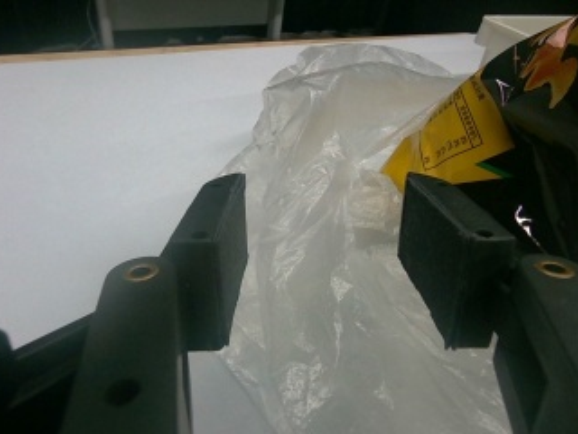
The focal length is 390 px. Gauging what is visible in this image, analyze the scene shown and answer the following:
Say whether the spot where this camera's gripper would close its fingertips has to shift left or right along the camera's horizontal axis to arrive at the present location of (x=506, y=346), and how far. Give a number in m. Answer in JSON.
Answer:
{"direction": "right", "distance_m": 0.027}

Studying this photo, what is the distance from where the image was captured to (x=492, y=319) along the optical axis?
0.077 meters

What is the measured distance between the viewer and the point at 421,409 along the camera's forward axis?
15.9cm

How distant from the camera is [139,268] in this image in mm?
74

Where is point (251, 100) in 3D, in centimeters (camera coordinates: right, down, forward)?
(-3.3, -10.4, 35.2)

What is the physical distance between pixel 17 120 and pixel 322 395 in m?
0.269

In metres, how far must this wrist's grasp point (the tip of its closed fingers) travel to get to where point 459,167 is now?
0.075

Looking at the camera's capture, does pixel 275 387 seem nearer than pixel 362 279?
Yes

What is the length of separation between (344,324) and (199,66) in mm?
310

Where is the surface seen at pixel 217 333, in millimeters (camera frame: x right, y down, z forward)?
(-15, 24, 82)

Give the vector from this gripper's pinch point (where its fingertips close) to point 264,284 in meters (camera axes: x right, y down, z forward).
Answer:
(-0.025, 0.031, 0.080)

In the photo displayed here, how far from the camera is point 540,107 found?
13.0 cm

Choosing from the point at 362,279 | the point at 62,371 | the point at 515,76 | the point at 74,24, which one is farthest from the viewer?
the point at 74,24

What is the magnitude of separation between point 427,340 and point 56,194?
0.212m

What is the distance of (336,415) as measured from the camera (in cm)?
15.2

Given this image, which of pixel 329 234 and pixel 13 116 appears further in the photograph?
pixel 13 116

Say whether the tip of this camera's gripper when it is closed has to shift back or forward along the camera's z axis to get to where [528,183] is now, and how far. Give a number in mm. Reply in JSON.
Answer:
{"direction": "forward", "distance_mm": 26}

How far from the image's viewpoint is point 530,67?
0.440ft

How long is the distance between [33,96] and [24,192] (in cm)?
11.7

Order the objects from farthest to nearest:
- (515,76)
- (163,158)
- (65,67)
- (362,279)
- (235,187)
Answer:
(65,67), (163,158), (362,279), (515,76), (235,187)

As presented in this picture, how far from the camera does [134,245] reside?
0.672 ft

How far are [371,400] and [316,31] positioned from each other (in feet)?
8.947

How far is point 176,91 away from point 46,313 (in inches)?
8.94

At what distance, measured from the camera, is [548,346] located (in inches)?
2.22

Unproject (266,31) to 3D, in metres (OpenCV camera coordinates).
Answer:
(-0.111, -0.914, 1.934)

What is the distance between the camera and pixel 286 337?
0.568 ft

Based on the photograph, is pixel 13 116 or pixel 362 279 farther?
pixel 13 116
